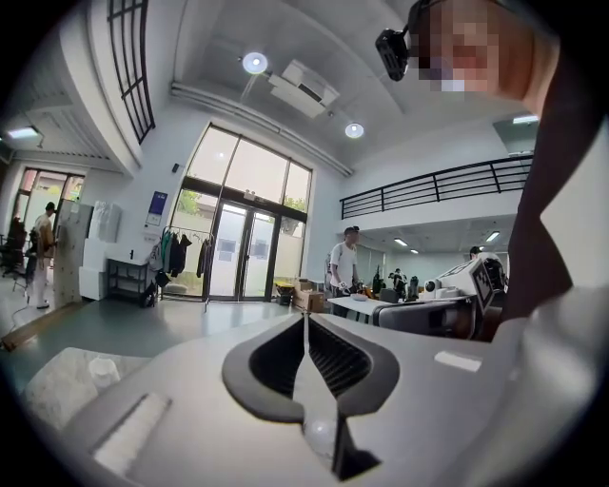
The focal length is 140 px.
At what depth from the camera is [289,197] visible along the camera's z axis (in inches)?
162.43

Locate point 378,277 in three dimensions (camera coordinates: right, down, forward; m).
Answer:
(3.311, 1.509, 5.888)

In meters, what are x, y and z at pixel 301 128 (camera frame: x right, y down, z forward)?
(-0.081, -3.675, 3.886)

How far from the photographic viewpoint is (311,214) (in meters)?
4.21

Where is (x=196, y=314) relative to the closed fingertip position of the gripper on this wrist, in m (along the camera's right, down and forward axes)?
(-1.854, 1.172, 1.881)

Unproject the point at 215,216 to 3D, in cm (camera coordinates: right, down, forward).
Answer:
(-195.6, -60.2, 287.6)

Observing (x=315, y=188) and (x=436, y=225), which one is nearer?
(x=436, y=225)

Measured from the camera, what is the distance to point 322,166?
4.57 meters

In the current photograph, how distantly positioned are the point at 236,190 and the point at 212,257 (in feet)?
5.42

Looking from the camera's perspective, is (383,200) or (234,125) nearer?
(234,125)

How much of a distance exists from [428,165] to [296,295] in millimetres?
4787

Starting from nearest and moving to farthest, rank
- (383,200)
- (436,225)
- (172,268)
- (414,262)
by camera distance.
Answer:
(172,268) < (436,225) < (383,200) < (414,262)

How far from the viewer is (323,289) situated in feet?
12.44

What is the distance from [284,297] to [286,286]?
0.27 m

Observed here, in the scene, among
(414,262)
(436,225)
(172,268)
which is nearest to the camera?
(172,268)

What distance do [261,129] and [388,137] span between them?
3863 millimetres

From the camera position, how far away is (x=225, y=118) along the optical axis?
2632mm

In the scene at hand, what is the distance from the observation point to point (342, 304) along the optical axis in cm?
153.2

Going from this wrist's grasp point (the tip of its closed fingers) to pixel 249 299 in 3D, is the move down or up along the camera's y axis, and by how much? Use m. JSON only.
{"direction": "down", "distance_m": 1.309}

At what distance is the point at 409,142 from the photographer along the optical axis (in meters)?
3.06

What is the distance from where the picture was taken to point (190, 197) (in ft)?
8.44

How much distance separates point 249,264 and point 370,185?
4172mm

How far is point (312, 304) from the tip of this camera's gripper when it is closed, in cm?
342.1

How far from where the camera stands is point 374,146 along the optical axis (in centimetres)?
397.5

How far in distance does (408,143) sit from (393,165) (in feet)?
2.81

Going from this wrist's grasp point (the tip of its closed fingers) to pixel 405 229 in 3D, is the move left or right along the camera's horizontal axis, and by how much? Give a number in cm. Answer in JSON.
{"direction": "right", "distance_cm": 284.6}
